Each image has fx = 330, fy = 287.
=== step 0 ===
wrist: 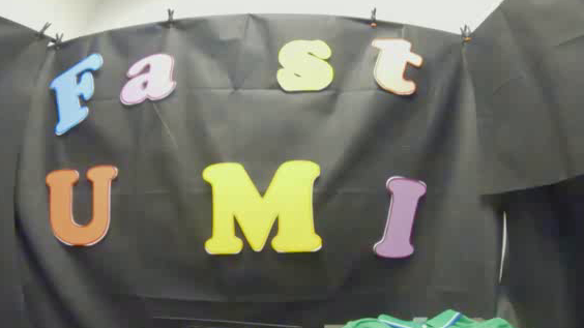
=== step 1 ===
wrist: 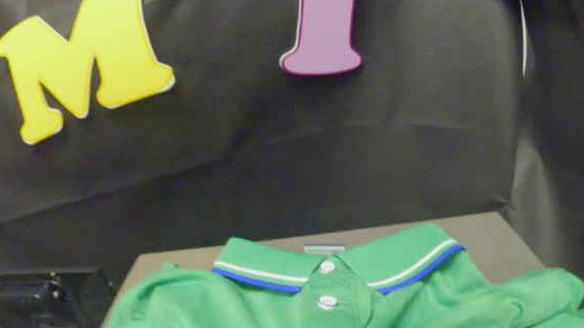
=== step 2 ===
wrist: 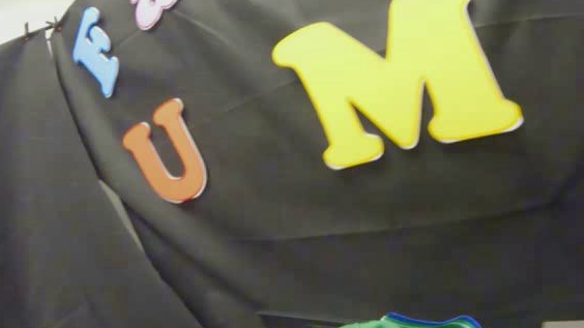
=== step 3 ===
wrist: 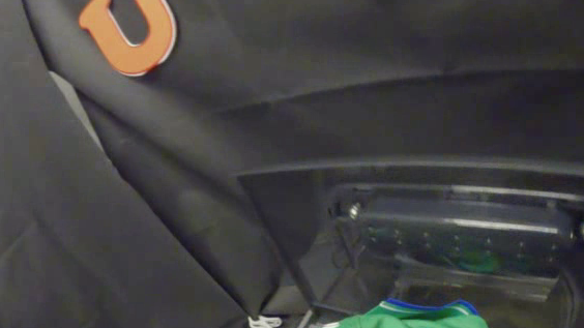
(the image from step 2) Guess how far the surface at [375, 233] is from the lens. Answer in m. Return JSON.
{"estimate_m": 0.698}

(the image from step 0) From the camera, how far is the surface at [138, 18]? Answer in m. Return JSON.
{"estimate_m": 1.286}

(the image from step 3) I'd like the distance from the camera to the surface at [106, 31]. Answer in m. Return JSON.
{"estimate_m": 0.670}

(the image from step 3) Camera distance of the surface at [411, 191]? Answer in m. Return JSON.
{"estimate_m": 0.186}

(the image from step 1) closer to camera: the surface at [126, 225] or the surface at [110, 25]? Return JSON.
{"estimate": "surface at [110, 25]"}

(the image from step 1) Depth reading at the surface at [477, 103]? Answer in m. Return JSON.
{"estimate_m": 0.522}

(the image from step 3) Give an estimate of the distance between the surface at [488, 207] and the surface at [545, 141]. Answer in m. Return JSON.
{"estimate_m": 0.382}

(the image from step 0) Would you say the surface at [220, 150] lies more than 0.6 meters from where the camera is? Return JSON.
{"estimate": true}

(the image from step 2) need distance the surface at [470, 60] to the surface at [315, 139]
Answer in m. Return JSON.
{"estimate_m": 0.345}

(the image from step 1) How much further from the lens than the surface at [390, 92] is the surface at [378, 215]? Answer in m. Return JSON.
{"estimate_m": 0.092}

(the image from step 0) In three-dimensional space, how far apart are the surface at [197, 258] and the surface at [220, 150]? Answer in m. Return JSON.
{"estimate_m": 0.401}

